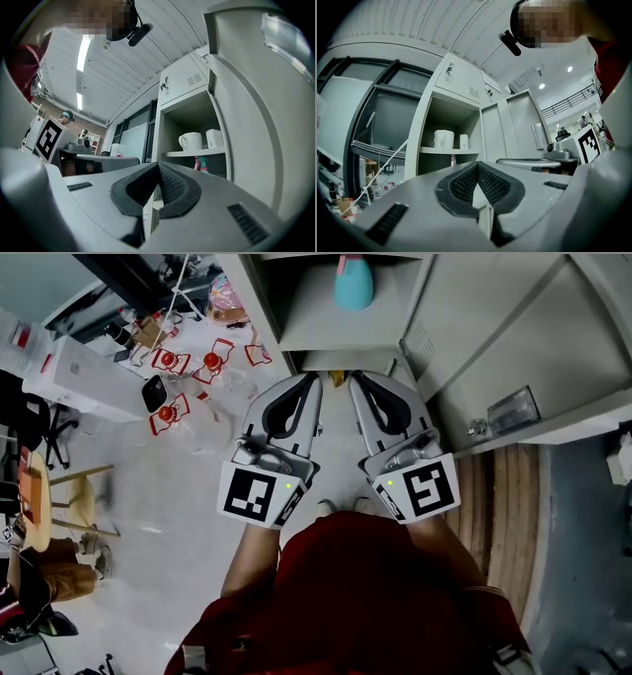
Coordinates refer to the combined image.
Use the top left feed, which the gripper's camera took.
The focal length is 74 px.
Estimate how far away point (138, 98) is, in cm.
206.5
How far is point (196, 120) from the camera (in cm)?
50.5
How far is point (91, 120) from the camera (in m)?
3.360
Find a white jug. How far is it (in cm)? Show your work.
Pixel: (191, 141)
Endpoints: (179, 143), (201, 139)
Size in pixels = √((201 - 179)² + (143 - 139)²) = 22 px
Real size ≈ 10.4 cm
Distance from the camera = focal length × real size / size in pixels = 74 × 10.4 / 22 = 35.0 cm
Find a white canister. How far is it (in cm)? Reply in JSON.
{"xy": [213, 138], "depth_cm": 25.5}
